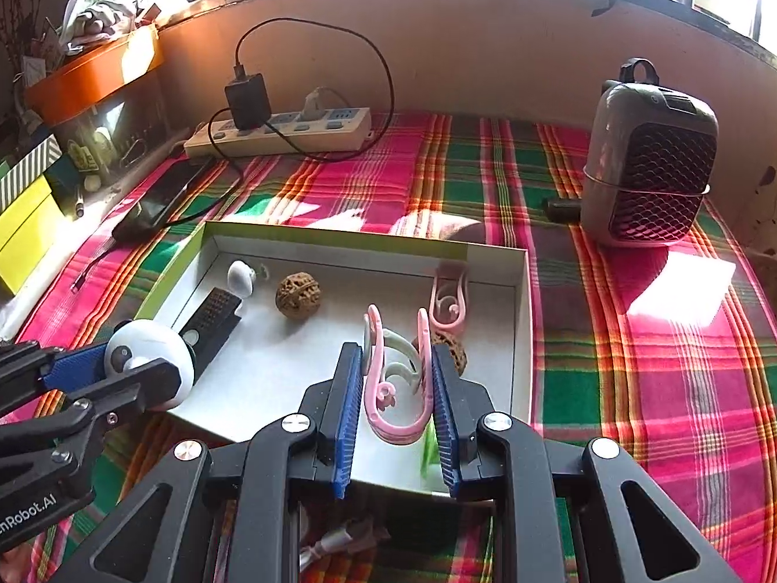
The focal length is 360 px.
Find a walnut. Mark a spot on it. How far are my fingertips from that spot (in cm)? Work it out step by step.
Where the fingertips would meet: at (394, 362), depth ≈ 12.9 cm
Walnut: at (298, 292), depth ≈ 21.4 cm
Forward = object depth - fingertip depth = 21.4 - 12.9 = 8.5 cm
Right of the fingertips ≈ -5.8 cm
Down from the fingertips ≈ -1.9 cm
Total distance = √(forward² + right² + down²) = √(8.5² + (-5.8)² + (-1.9)²) = 10.5 cm
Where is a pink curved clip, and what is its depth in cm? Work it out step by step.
Pixel: (446, 308)
Edge pixels: (430, 298), (467, 303)
Size in pixels = √((467 - 430)² + (303 - 298)²) = 37 px
Real size ≈ 2.2 cm
Distance = focal length · real size / size in pixels = 360 · 2.2 / 37 = 21.4 cm
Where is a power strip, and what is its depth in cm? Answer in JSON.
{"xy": [340, 130], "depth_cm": 37.6}
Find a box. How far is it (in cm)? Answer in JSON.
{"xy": [259, 376], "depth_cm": 19.9}
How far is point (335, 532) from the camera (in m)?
0.125
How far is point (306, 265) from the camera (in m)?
0.259
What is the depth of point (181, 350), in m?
0.136
